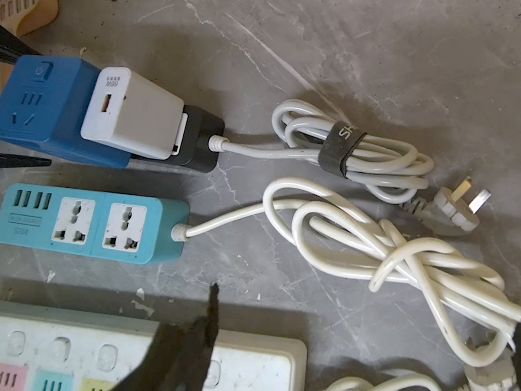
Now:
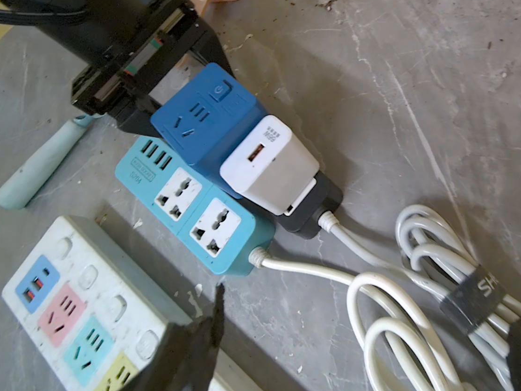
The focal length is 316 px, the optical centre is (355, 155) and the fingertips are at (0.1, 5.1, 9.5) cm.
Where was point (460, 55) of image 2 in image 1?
out of view
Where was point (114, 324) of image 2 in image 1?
[65, 362]
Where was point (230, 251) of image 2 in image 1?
[149, 237]
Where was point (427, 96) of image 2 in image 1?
[274, 27]
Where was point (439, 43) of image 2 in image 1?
out of view
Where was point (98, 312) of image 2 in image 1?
[43, 363]
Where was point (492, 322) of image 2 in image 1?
[356, 154]
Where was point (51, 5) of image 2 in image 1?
out of view
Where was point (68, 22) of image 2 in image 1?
out of view
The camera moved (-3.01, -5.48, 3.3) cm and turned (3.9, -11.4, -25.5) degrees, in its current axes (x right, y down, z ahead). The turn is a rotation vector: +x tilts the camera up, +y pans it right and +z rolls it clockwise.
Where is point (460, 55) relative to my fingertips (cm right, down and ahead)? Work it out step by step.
In image 1: out of view, so can't triangulate
Estimated depth ≈ 29.4 cm
Right of the camera ≈ 9.8 cm
Down from the camera ≈ -8.6 cm
Offset = (right, down, depth) - fingertips = (9.8, -8.6, 29.4) - (0.1, 5.1, 9.5) = (9.7, -13.7, 19.9) cm
Would closing now pinch that exact spot? no
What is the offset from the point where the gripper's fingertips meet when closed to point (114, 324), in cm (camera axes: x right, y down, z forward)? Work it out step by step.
In image 1: (65, 362)
Lens distortion: small
With the camera's turn undone = (65, 362) rotated by (-3.9, 11.4, 25.5) degrees = (103, 241)
Disparity in y = 241 - 324 = -83 px
Pixels from centre = 241 - 155 = 86 px
Depth = (focal length * move down - pixels from centre * move ahead) / disparity = (316 * (-5.48) - 86 * 3.3) / (-83) = (-1731.68 - 283.8) / (-83) = -2015.48 / (-83) = 24.3 cm
Right of the camera ≈ -18.7 cm
Down from the camera ≈ 12.1 cm
Offset = (right, down, depth) - fingertips = (-18.7, 12.1, 24.3) - (0.1, 5.1, 9.5) = (-18.8, 7.0, 14.8) cm
Would closing now pinch that exact spot? no
